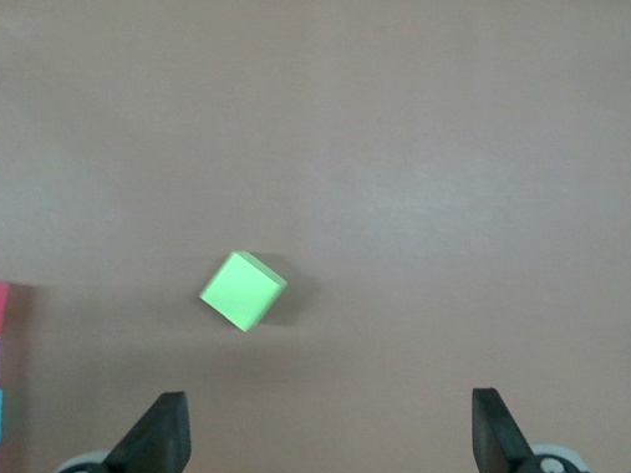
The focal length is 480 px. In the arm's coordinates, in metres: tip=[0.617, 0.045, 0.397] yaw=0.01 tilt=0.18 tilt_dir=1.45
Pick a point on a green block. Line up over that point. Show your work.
Green block: at (243, 290)
Spot straight below the gripper: (343, 292)
Gap right in the picture ~ -0.103 m
Gap up in the picture ~ 0.008 m
Picture right, in the arm's axes = (cos(yaw), sin(yaw)) = (cos(0.01), sin(0.01)) = (1.000, 0.010)
Picture up, in the arm's axes = (-sin(yaw), cos(yaw)) = (-0.010, 1.000)
Move = gap right * picture right + gap up * picture up = -0.103 * (1.000, 0.010) + 0.008 * (-0.010, 1.000) = (-0.103, 0.007) m
Goal = tip + move = (0.617, 0.045) + (-0.103, 0.007) = (0.514, 0.052) m
Length of the move = sqrt((-0.103)**2 + 0.007**2) = 0.103 m
Already lined up (within 0.02 m)? 0.103 >= 0.02, so no
